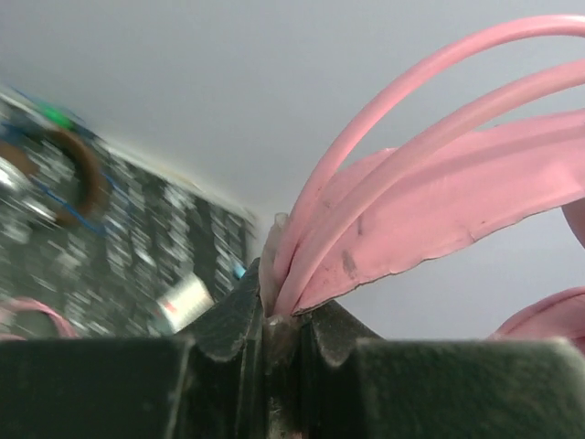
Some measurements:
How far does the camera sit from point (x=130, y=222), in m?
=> 0.692
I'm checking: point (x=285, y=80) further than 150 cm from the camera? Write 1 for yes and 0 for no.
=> 0
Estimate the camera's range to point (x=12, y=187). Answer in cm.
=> 47.2
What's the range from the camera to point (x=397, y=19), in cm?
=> 55.7
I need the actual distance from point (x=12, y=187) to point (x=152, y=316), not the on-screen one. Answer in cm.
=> 30.5
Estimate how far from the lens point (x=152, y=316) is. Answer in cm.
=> 67.4
